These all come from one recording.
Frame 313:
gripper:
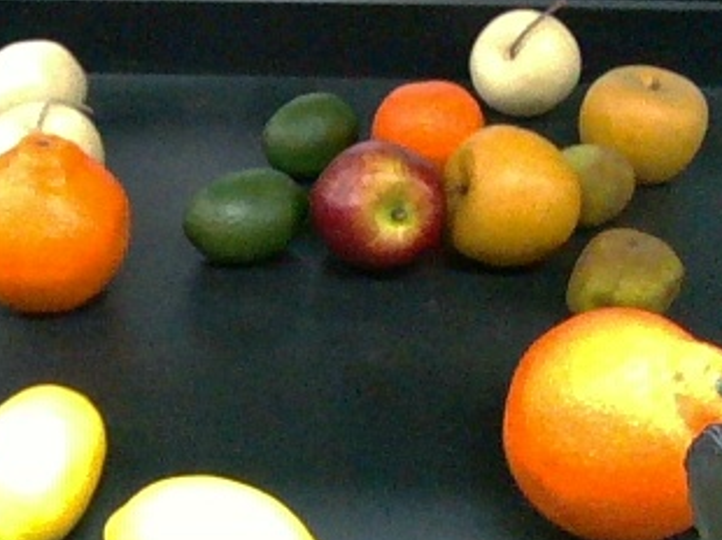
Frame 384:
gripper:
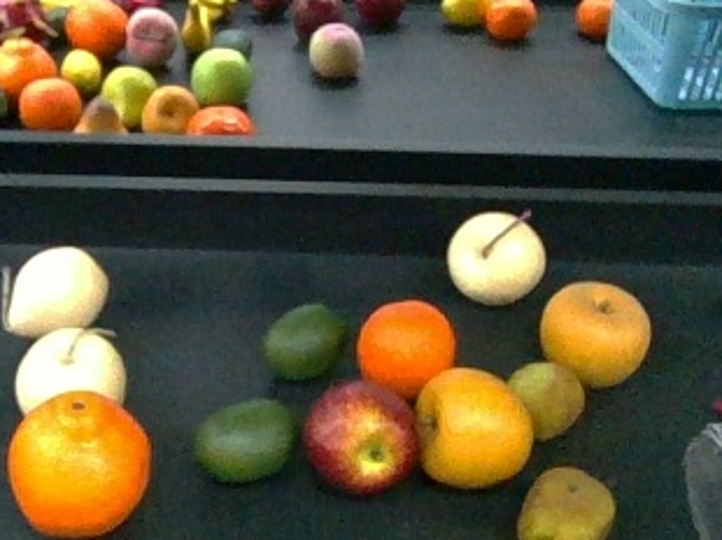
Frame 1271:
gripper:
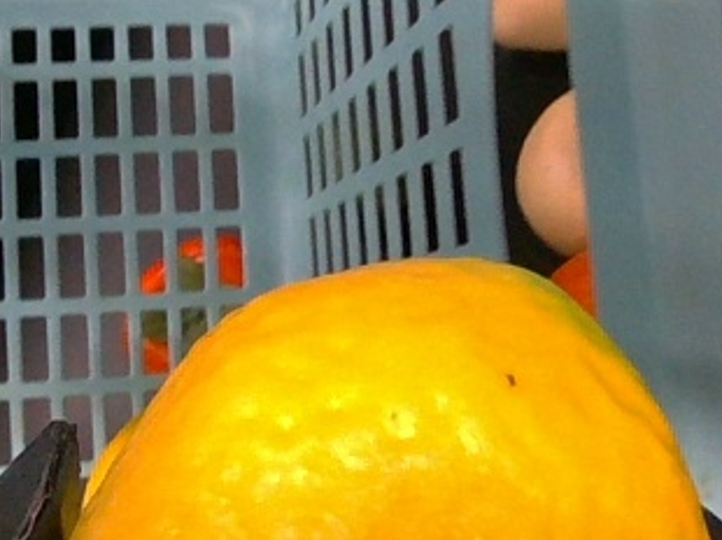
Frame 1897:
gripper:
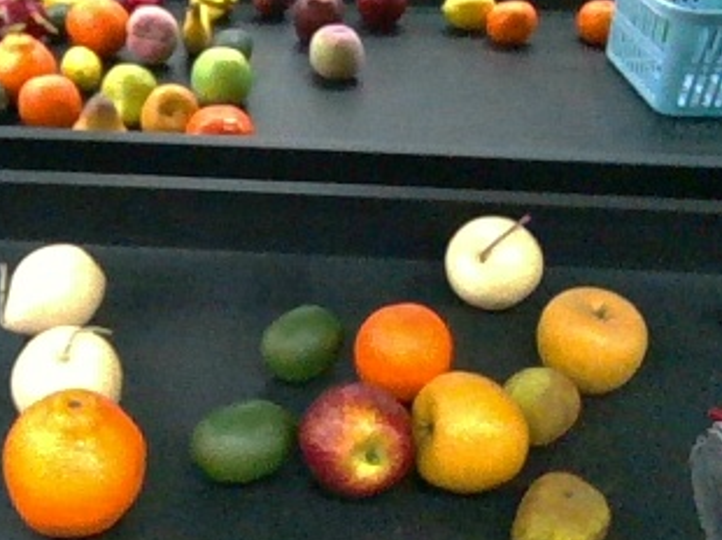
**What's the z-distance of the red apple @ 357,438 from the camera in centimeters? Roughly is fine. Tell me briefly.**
Roughly 67 cm.

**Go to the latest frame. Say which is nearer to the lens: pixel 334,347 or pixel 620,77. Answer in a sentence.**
Pixel 334,347 is the nearer one.

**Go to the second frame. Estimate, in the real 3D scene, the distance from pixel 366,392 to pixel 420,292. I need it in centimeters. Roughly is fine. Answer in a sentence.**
The distance is about 25 cm.

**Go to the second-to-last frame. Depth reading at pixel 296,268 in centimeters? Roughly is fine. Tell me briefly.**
Estimated at 33 cm.

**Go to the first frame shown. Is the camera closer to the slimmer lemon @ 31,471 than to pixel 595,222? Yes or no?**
yes

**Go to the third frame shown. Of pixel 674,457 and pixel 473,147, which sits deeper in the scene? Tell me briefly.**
Farther: pixel 473,147

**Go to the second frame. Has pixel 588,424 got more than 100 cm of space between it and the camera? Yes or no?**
no

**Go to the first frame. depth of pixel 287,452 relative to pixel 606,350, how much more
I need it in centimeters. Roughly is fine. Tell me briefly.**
Roughly 7 cm farther from the camera.

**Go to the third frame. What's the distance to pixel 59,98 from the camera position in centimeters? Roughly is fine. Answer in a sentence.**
I'd estimate 33 cm.

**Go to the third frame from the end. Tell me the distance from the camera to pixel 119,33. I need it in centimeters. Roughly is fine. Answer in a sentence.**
I'd say 158 cm.

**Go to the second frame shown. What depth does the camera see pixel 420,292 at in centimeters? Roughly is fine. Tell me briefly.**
94 cm or so.

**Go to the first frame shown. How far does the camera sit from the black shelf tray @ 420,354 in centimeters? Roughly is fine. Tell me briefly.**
Estimated at 54 cm.

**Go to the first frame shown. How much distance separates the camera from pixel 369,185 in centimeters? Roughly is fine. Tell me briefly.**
Somewhere near 58 cm.

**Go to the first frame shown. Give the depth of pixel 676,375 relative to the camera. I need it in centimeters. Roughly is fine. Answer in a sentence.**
It's 39 cm away.

